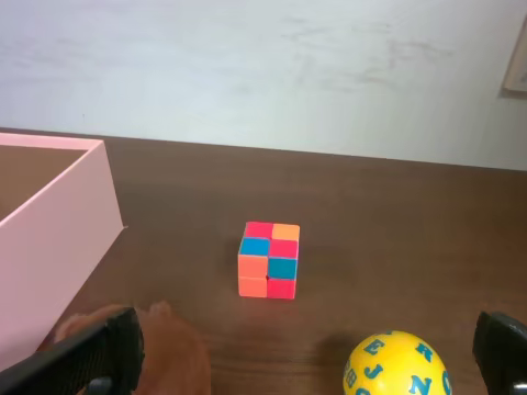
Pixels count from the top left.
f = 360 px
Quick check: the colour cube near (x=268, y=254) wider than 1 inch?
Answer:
Yep.
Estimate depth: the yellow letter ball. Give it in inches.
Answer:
8.2
